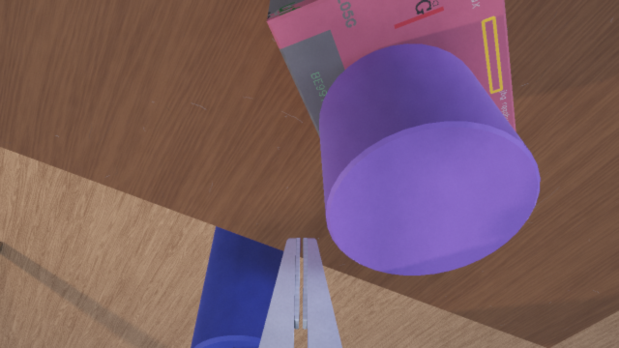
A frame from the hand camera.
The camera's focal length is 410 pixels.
gripper tip distance to the spot at (559, 337)	38 centimetres
gripper tip distance to the cylinder located at (420, 163)	6 centimetres
gripper tip distance to the spot at (601, 217)	26 centimetres
gripper tip distance to the spot at (24, 50)	17 centimetres
